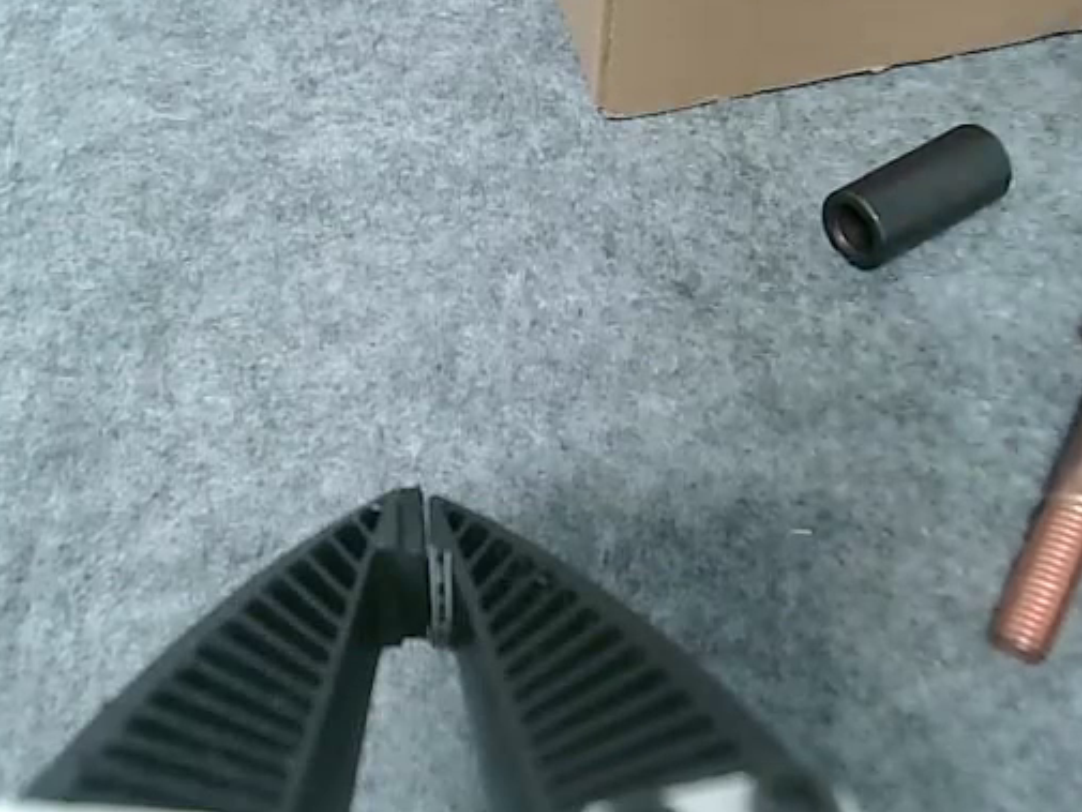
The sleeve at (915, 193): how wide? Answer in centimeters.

1.7 centimeters

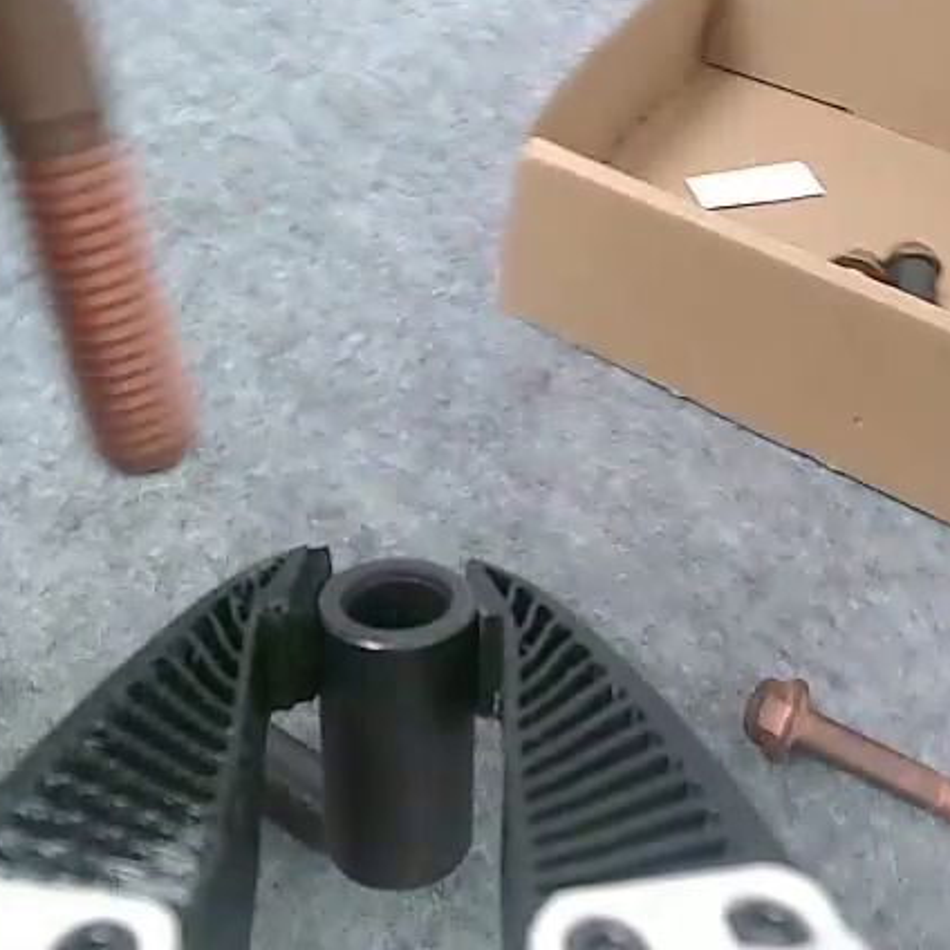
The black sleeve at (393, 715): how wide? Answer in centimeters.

1.9 centimeters

